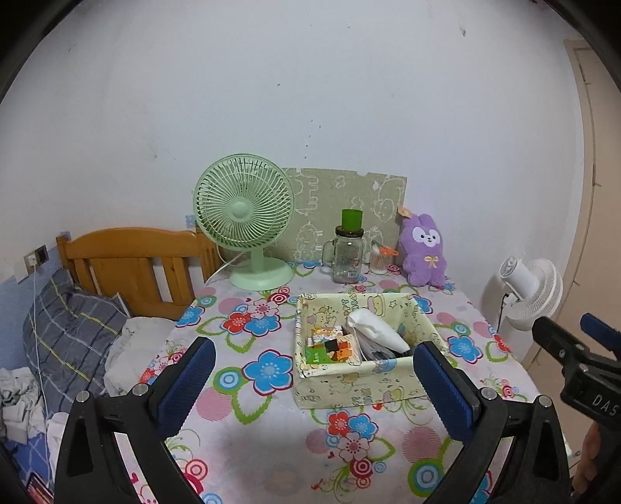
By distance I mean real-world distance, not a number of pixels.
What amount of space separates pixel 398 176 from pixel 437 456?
679 mm

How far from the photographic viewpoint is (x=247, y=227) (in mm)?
470

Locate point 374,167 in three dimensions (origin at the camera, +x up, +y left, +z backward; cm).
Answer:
(29.8, -17.8, -62.6)

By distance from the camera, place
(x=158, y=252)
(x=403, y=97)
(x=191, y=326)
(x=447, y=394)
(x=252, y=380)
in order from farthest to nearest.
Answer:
(x=158, y=252), (x=403, y=97), (x=191, y=326), (x=252, y=380), (x=447, y=394)

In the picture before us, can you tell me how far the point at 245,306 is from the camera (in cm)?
51.2

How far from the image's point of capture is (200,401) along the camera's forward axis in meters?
0.283

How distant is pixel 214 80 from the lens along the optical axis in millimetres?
491

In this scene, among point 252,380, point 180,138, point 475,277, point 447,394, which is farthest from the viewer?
point 475,277

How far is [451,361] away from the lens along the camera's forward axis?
0.358 meters

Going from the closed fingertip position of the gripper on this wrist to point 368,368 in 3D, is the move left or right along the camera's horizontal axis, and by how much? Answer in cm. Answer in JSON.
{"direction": "right", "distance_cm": 6.3}

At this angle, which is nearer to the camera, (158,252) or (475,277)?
(158,252)

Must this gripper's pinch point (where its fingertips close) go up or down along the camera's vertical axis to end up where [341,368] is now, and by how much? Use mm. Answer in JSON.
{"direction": "down", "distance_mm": 71}

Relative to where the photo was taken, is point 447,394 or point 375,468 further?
point 375,468

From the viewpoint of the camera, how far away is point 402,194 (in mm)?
658

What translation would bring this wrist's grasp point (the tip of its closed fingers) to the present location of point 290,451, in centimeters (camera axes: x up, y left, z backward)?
(-18.5, 2.7, -9.9)

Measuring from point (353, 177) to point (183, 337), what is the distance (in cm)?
59.0

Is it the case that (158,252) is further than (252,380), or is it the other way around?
(158,252)

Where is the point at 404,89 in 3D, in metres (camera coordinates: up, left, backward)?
(0.532, -0.267, -0.510)

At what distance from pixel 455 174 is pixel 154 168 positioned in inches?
38.20

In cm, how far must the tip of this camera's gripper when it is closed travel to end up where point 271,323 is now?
34.9

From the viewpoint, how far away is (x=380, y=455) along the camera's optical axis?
22.1cm

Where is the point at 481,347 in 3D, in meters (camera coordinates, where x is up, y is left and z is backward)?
(-0.157, -0.347, -0.384)

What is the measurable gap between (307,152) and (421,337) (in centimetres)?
54.6

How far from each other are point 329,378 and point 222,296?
0.386 m

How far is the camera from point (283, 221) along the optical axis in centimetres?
50.0

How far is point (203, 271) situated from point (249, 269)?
0.200m

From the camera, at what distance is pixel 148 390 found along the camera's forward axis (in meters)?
0.063
